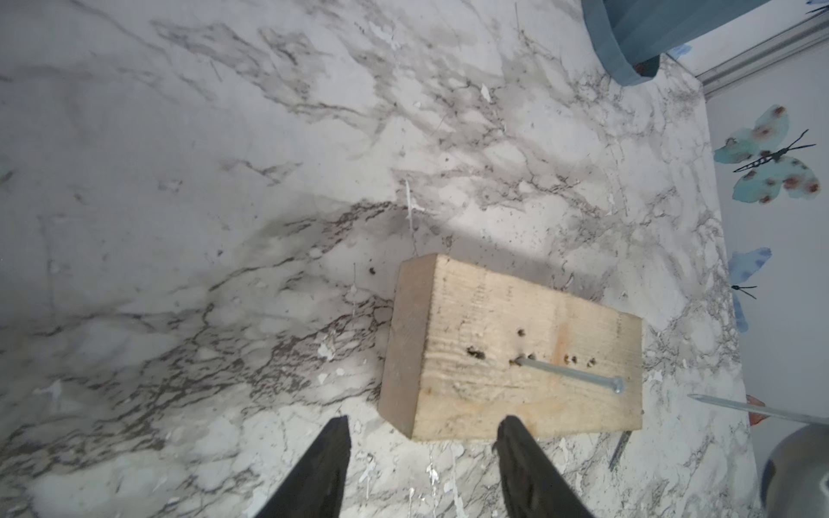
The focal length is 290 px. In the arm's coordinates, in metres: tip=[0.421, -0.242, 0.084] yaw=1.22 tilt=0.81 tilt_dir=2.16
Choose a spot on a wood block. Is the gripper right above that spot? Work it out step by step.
Wood block: pixel (473, 317)
Spot straight below the gripper: (351, 386)
Error right in the picture: about 0.047 m
Error up in the picture: about 0.033 m
Picture right, in the arm's axes = (cos(yaw), sin(yaw)) = (cos(1.22), sin(1.22)) = (0.344, 0.939)
Picture up, in the arm's axes = (-sin(yaw), cos(yaw)) = (-0.939, 0.344)
Move = error right * picture right + error up * picture up = 0.047 * (0.344, 0.939) + 0.033 * (-0.939, 0.344) = (-0.015, 0.055) m
Goal = tip + move = (0.421, -0.242) + (-0.015, 0.055) = (0.406, -0.187) m
Distance to move = sqrt((-0.015)^2 + 0.055^2) = 0.057 m
Lined up (within 0.02 m)? 0.057 >= 0.02, so no
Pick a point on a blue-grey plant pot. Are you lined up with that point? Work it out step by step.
Blue-grey plant pot: pixel (620, 69)
Spot straight below the gripper: (351, 386)
Error right in the picture: about 0.267 m
Error up in the picture: about 0.268 m
Picture right, in the arm's axes = (cos(yaw), sin(yaw)) = (cos(1.22), sin(1.22)) = (0.344, 0.939)
Picture up, in the arm's axes = (-sin(yaw), cos(yaw)) = (-0.939, 0.344)
Move = error right * picture right + error up * picture up = 0.267 * (0.344, 0.939) + 0.268 * (-0.939, 0.344) = (-0.160, 0.343) m
Goal = tip + move = (0.421, -0.242) + (-0.160, 0.343) = (0.261, 0.101) m
Distance to move = sqrt((-0.160)^2 + 0.343^2) = 0.378 m
Lined up (within 0.02 m)? 0.378 >= 0.02, so no
